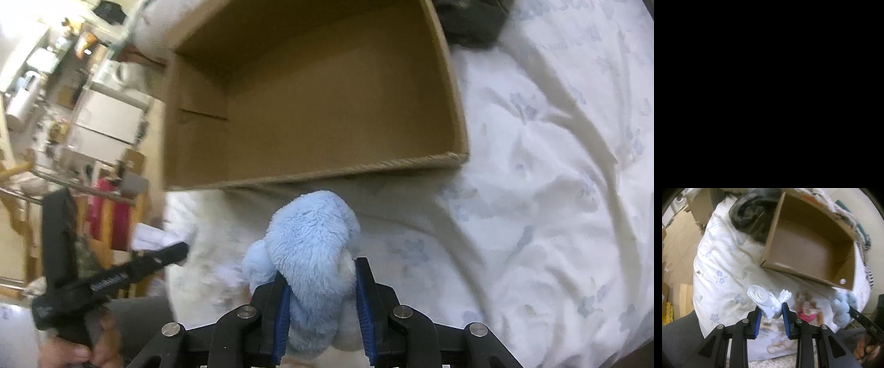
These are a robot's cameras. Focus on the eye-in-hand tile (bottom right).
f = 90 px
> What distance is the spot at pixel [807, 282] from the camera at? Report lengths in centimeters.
approximately 22.8 cm
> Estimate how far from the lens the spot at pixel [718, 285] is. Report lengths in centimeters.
approximately 17.1 cm
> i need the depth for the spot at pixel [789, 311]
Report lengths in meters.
approximately 0.098 m
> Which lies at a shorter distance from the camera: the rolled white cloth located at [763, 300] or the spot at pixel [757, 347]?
the rolled white cloth located at [763, 300]
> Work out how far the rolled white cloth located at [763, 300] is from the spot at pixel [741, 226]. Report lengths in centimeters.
approximately 21.7 cm
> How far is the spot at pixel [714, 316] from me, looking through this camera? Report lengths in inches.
approximately 6.0 in
